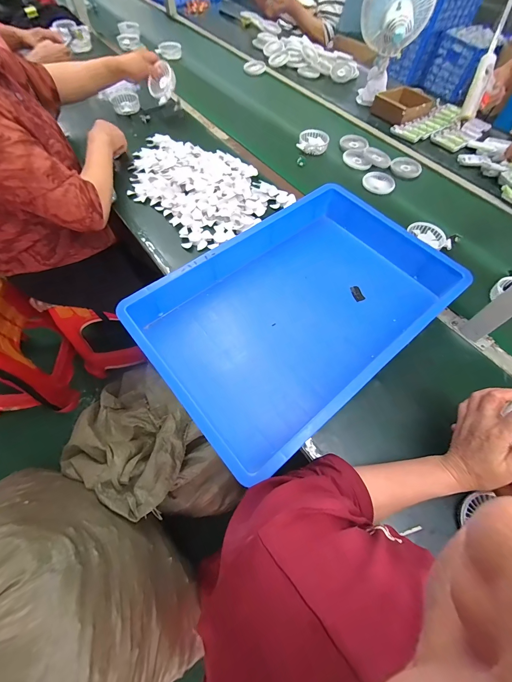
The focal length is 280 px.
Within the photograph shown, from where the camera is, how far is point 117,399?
3.305 ft

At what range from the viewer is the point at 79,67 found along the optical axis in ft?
2.492

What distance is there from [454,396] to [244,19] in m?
1.747

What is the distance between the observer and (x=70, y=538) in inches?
23.80

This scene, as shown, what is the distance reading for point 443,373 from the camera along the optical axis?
0.548 metres

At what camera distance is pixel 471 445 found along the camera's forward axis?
14.66 inches

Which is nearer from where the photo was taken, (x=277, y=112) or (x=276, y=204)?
(x=276, y=204)

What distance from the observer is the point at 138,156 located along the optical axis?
78.7cm

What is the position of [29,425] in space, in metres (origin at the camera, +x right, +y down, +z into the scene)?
(-1.043, 0.392, 1.301)

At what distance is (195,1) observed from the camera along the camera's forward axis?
4.293ft

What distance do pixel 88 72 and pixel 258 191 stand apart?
1.913ft

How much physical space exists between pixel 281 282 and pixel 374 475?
1.295ft

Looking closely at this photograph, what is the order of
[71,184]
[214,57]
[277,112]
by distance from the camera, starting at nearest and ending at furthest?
1. [71,184]
2. [277,112]
3. [214,57]

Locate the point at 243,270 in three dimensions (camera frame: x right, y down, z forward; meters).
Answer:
(-0.028, -0.151, 0.605)

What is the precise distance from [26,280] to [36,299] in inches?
2.79

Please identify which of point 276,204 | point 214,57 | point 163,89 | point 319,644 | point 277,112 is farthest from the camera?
point 214,57

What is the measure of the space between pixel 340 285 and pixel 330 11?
4.609ft

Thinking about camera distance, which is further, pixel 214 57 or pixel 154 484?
pixel 214 57

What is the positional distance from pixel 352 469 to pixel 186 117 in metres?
1.075

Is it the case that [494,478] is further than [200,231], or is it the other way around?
[200,231]

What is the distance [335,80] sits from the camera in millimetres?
1050

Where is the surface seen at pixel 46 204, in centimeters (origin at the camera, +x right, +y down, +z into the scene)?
(-42.0, -27.4, 56.5)

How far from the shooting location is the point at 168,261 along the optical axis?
649 mm
